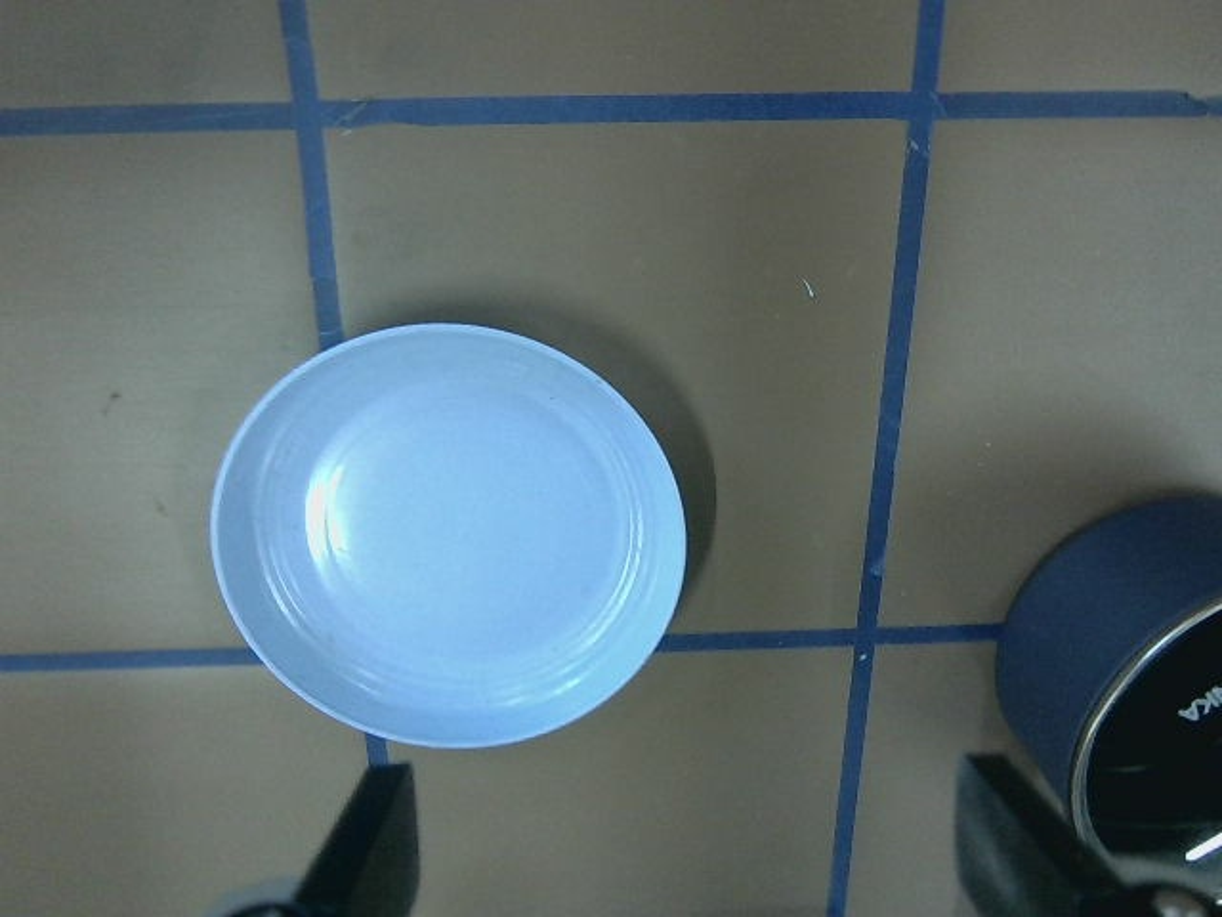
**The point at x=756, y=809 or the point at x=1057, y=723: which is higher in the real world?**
point at x=1057, y=723

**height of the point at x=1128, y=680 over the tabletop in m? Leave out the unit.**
0.083

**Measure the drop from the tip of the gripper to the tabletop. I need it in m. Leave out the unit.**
0.240

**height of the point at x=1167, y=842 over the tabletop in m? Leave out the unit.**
0.071

